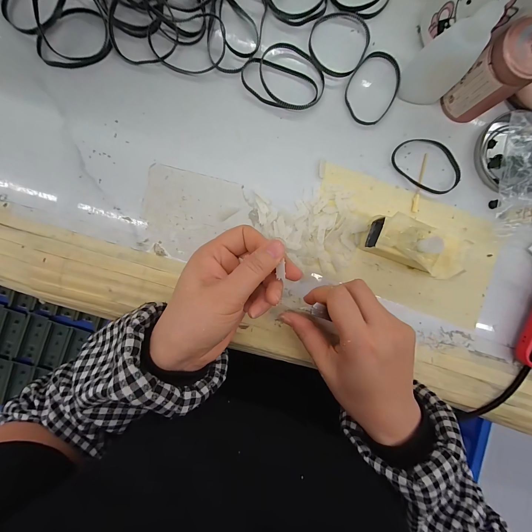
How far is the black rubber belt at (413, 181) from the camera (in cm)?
24.9
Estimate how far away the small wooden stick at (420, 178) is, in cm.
25.1
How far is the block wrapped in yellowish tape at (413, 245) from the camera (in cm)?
23.4
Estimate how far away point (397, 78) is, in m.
0.241
